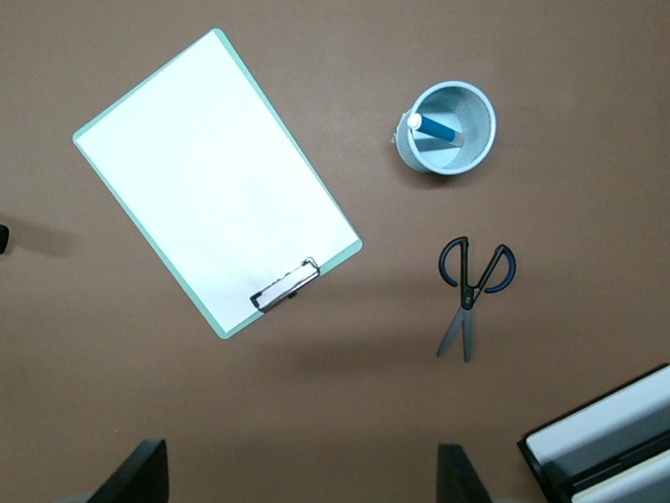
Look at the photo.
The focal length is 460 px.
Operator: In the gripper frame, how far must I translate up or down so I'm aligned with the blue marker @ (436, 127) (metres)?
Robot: Move the gripper 0.189 metres up.
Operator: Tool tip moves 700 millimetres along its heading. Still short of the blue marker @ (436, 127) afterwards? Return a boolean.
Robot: False
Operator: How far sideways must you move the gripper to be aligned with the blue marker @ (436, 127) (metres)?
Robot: Approximately 0.119 metres to the right.
